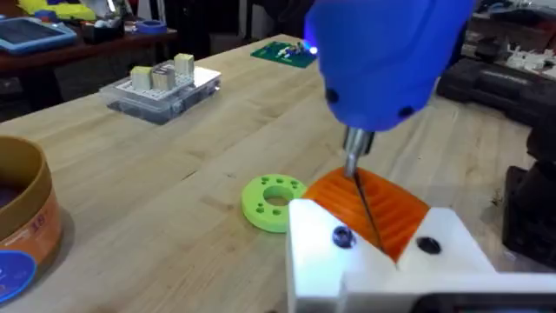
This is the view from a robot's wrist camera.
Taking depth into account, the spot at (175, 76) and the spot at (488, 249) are 57.1 centimeters apart.
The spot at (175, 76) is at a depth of 61.1 centimeters.
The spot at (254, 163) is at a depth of 47.9 centimeters.
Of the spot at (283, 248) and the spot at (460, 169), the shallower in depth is the spot at (283, 248).
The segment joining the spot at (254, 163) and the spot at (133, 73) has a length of 28.1 centimeters.
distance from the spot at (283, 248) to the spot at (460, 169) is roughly 34.4 centimeters
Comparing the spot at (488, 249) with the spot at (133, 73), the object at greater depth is the spot at (133, 73).
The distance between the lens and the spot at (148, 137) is 50.8 centimeters.
